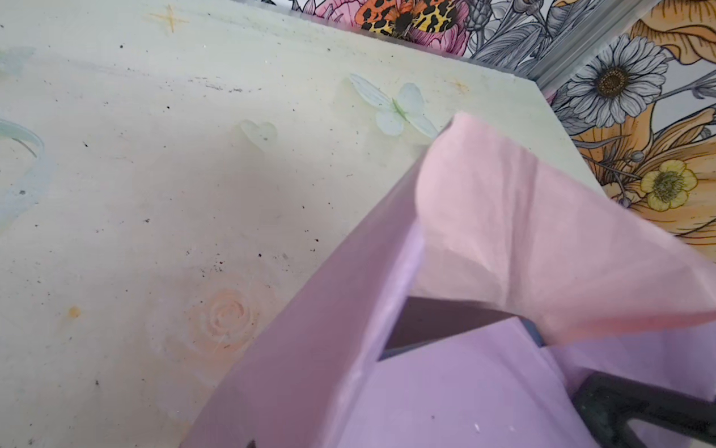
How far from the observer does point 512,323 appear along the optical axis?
0.16 metres

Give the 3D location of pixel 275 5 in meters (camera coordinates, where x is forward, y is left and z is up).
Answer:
(0.458, 0.103, 0.243)

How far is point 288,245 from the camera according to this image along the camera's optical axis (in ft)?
0.93

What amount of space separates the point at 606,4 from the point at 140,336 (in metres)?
0.76

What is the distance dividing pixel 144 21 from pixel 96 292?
9.52 inches

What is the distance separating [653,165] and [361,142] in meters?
0.48

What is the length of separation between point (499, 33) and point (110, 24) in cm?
55.4

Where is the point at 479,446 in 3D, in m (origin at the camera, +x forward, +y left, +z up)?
(0.130, -0.037, -0.067)

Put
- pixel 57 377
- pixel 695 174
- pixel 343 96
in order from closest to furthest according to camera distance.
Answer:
pixel 57 377, pixel 343 96, pixel 695 174

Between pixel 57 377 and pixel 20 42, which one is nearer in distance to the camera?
pixel 57 377

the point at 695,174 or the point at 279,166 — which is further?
the point at 695,174

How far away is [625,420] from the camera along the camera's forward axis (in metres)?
0.15

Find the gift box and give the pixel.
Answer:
(440, 322)

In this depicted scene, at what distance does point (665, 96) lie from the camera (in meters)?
0.64

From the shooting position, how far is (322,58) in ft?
1.41

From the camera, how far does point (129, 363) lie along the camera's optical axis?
0.612 ft

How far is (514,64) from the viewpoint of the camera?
2.370 feet

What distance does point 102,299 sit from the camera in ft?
0.64
